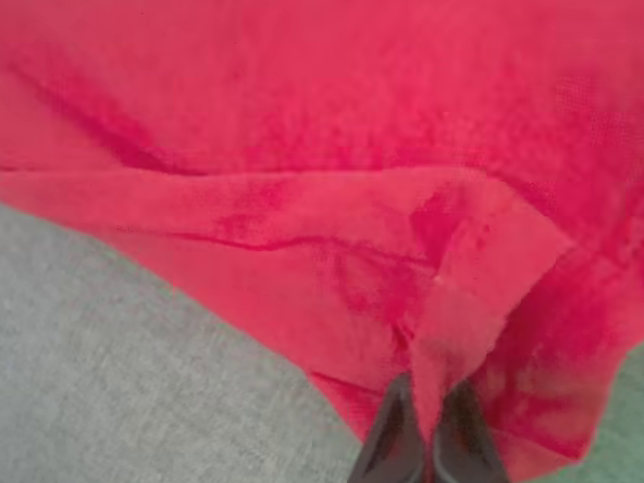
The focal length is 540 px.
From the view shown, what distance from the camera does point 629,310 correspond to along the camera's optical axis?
91 millimetres

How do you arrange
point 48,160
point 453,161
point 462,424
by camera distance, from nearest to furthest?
1. point 462,424
2. point 453,161
3. point 48,160

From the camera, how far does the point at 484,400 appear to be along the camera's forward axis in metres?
0.099

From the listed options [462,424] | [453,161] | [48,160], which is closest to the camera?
[462,424]

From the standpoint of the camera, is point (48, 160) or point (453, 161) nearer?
point (453, 161)

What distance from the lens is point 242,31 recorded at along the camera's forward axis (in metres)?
0.131

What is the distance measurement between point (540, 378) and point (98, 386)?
110 millimetres

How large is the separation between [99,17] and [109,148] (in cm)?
3.4

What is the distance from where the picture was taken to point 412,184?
0.350 ft

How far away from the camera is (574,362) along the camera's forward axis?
0.305 ft

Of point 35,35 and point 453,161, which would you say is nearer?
point 453,161

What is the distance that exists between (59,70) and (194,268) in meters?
0.065

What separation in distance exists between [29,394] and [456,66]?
138mm

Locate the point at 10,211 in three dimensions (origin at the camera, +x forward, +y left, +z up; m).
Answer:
(0.160, 0.083, 0.007)

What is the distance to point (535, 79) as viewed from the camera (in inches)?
4.09

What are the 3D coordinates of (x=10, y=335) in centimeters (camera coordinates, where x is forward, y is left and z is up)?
(15.8, 8.4, -2.6)

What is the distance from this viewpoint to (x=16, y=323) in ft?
0.516

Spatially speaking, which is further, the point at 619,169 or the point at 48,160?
the point at 48,160

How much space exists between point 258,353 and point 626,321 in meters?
0.079

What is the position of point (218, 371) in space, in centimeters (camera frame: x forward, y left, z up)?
(12.9, 2.4, -3.1)

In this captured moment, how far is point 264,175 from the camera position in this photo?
11.9 cm

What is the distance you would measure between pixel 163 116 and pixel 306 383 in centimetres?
7.1

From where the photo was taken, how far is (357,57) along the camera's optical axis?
0.393ft
